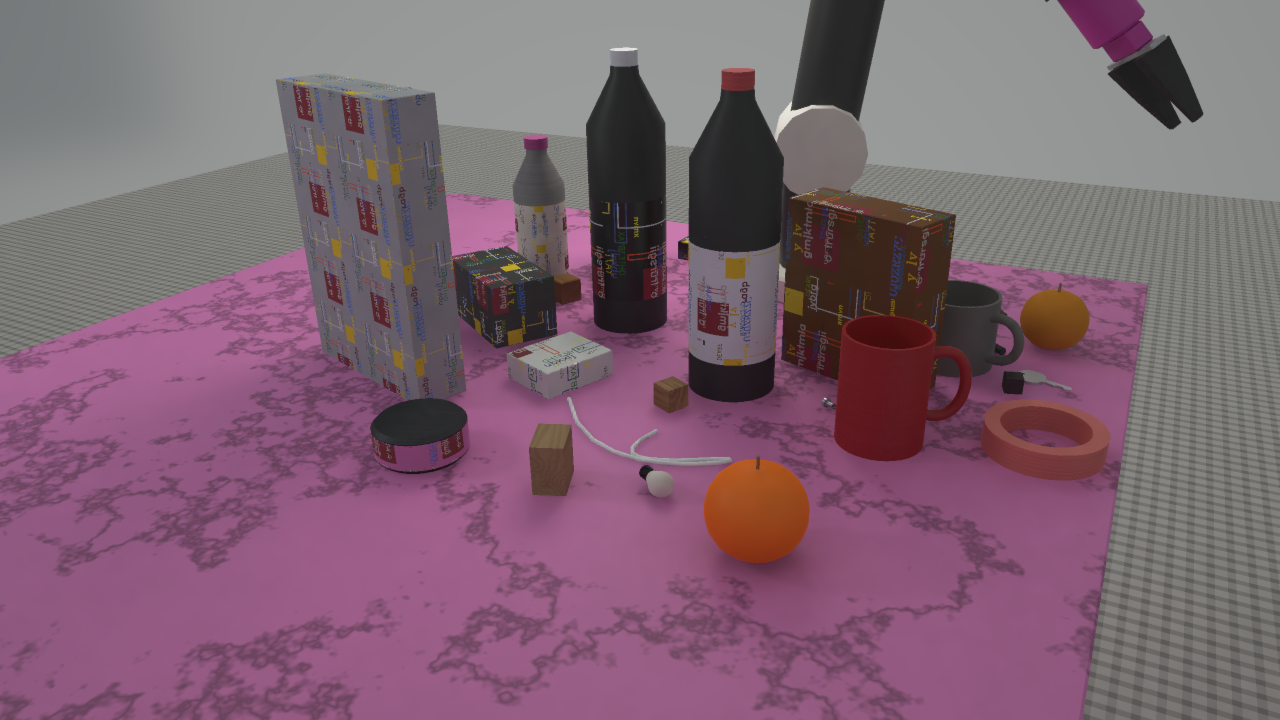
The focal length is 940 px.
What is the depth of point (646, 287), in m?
1.08
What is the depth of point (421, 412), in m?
0.85
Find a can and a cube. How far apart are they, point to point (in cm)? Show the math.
Can: at (420, 435), depth ≈ 81.1 cm
Cube: at (567, 288), depth ≈ 118.0 cm
Difference in the image plane ≈ 18.3 cm
Depth difference = 118.0 − 81.1 = 36.9 cm
Total distance = √(difference in the image plane² + depth difference²) = √(18.3² + 36.9²) = 41.2 cm
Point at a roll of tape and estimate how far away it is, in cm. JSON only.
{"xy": [1045, 457], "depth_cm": 78.6}
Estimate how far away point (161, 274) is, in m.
3.86
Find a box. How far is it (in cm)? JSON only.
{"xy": [505, 296], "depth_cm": 104.6}
